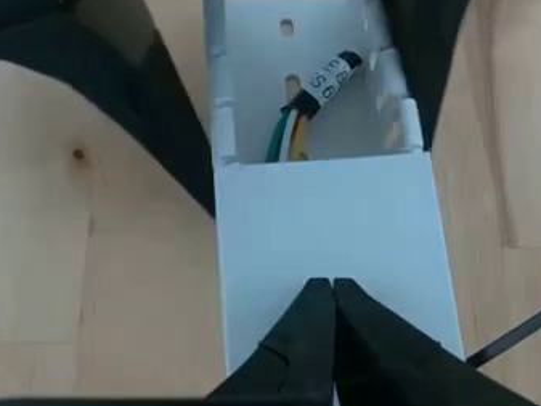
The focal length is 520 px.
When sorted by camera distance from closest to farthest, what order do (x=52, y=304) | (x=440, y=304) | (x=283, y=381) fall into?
(x=283, y=381), (x=440, y=304), (x=52, y=304)

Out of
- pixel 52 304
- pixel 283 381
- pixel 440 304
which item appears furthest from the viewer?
pixel 52 304

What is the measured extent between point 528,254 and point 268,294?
0.073 meters

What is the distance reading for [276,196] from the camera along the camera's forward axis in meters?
0.119

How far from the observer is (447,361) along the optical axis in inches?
2.73

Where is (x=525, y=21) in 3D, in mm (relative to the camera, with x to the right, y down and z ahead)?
(73, -52, 148)

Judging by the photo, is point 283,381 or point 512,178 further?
point 512,178

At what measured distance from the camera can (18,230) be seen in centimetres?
13.9

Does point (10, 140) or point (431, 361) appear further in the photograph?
point (10, 140)

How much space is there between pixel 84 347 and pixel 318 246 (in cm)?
6.6

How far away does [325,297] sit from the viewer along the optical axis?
94 millimetres

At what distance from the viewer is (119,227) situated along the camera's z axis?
0.141 meters

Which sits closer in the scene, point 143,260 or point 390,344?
point 390,344

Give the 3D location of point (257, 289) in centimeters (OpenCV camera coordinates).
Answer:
(-0.3, 1.9, 11.2)

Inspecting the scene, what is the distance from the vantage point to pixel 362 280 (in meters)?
0.114

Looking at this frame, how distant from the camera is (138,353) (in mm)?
134

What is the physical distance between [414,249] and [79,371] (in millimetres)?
88

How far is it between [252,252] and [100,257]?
1.88 inches

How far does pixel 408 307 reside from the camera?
0.110 m

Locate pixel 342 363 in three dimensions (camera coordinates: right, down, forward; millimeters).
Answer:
(12, 27, 88)

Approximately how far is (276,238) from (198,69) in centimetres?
8.1

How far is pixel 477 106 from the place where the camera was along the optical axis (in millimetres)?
144
